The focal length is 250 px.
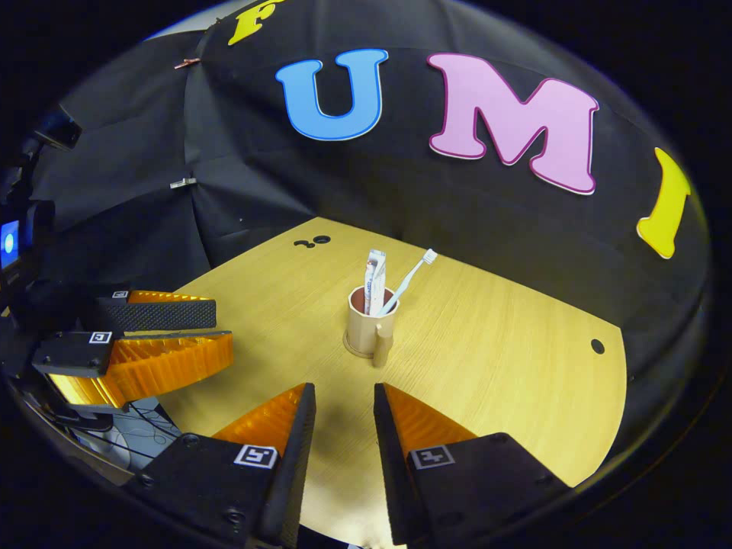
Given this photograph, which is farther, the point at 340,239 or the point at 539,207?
the point at 340,239

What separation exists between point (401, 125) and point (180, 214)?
82.7 centimetres

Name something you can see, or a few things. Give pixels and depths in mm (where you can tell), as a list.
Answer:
- side handle (381, 345): 343 mm
- wooden table (510, 382): 343 mm
- white toothpaste tube (375, 273): 361 mm
- white toothbrush (412, 273)
- beige cup (361, 323): 354 mm
- lit screen (8, 244)

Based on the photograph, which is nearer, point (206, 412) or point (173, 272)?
point (206, 412)

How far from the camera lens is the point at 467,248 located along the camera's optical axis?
0.605 meters

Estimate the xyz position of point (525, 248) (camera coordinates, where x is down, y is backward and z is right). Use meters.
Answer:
(-0.074, -0.499, 0.388)

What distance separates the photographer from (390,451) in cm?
7.3

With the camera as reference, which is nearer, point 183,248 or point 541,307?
point 541,307

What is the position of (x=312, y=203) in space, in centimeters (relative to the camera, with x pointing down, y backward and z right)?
(-27.4, -78.0, -17.6)

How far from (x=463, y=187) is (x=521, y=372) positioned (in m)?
0.448

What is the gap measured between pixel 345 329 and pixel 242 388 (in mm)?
229

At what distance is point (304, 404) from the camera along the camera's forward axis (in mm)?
111

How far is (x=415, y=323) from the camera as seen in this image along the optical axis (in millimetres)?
471

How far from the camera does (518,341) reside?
16.55 inches

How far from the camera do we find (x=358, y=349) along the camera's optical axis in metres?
0.400

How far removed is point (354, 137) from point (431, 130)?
193mm

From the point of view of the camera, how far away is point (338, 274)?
601 mm

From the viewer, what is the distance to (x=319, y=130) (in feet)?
1.727
